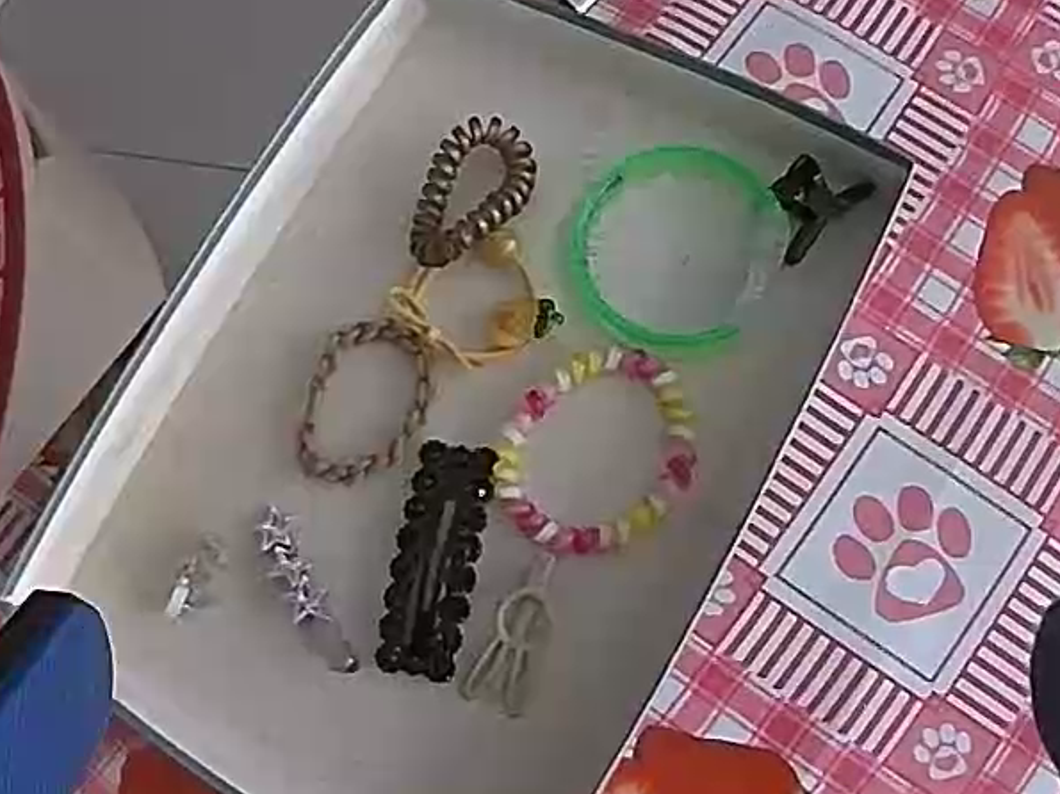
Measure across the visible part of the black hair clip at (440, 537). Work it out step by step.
Physical size ~ 7.9 cm
Edges: (411, 673), (461, 445)
Size in the image = sqrt((461 - 411)**2 + (673 - 445)**2) = 233 px
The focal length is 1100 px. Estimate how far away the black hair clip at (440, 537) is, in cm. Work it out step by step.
Depth = focal length * physical size / size in the image = 1100 * 7.9 / 233 = 37.3 cm
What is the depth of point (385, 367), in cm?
38.6
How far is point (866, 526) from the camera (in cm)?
35.2
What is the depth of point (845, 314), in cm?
37.0
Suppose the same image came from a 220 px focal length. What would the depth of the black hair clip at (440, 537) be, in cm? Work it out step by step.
Depth = focal length * physical size / size in the image = 220 * 7.9 / 233 = 7.5 cm
